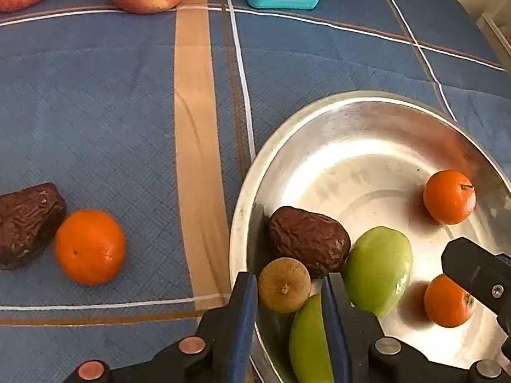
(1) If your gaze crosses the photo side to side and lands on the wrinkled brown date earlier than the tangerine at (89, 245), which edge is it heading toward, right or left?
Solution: left
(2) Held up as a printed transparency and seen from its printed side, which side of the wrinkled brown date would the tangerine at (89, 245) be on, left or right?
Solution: left
